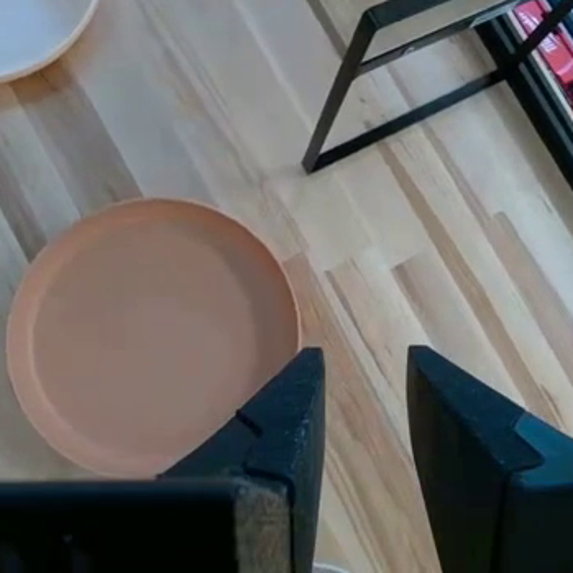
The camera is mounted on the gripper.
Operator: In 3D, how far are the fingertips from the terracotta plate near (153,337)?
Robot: 28.7 cm
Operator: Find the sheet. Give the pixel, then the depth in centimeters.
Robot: not in view
